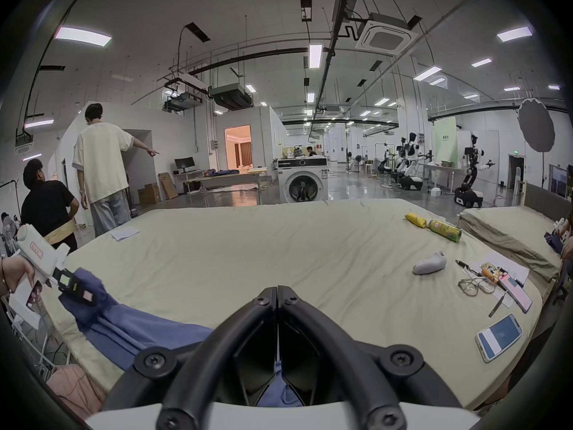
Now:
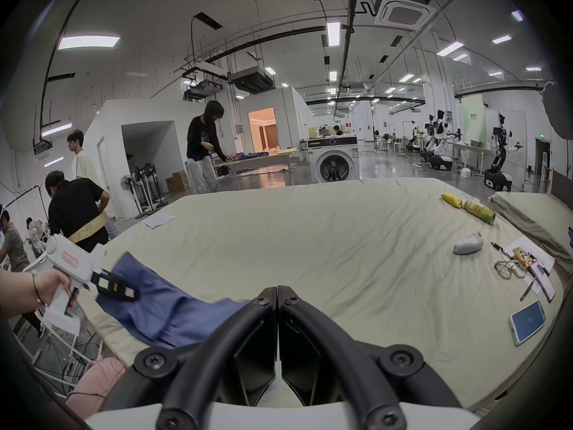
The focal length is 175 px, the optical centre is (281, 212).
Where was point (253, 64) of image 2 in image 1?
[234, 81]
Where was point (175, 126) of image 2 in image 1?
[152, 136]
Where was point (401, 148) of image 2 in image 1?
[373, 169]
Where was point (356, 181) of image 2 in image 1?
[320, 203]
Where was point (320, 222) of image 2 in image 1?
[278, 243]
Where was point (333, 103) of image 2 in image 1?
[309, 124]
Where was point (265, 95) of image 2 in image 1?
[243, 112]
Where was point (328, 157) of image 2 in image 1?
[297, 178]
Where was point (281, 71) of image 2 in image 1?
[261, 89]
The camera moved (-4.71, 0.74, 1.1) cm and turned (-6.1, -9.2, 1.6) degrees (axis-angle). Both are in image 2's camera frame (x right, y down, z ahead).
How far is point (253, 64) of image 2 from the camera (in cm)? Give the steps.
Same point in image 1: (234, 81)
Lens distortion: too large to triangulate
Depth ~ 630.8 cm
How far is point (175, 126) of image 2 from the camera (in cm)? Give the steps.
Same point in image 1: (152, 136)
Lens distortion: too large to triangulate
Depth ~ 450.7 cm
